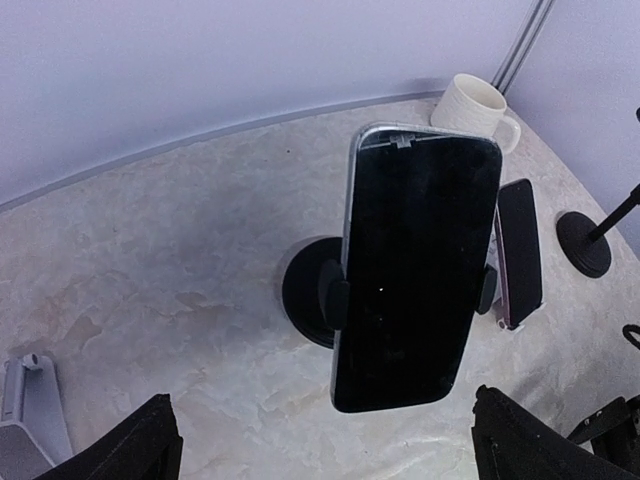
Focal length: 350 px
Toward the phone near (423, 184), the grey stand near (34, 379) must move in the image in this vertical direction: up.
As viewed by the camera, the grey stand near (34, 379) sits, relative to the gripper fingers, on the left.
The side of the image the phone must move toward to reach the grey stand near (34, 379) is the left.
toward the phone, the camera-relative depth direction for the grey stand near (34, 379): closer
